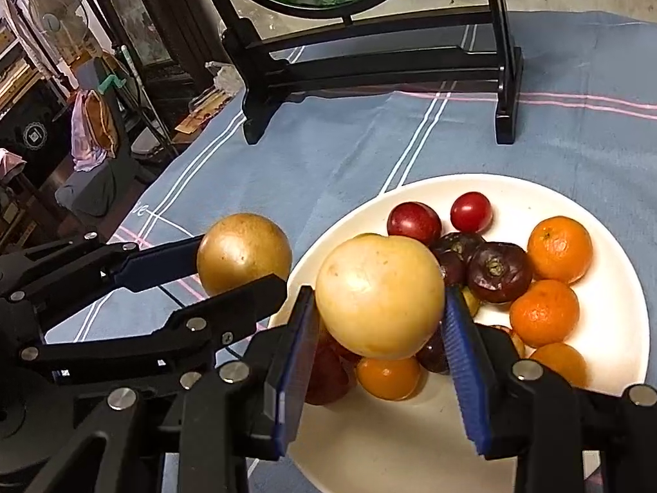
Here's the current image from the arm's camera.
What's the actual width across the pale yellow fruit near (379, 286)? 3.7 centimeters
Is the black stand near (271, 79) nearer to the camera than the pale yellow fruit near (379, 286), or the other way round? the pale yellow fruit
The white plate near (404, 466) and the black stand near (271, 79): distance? 49.7 centimeters
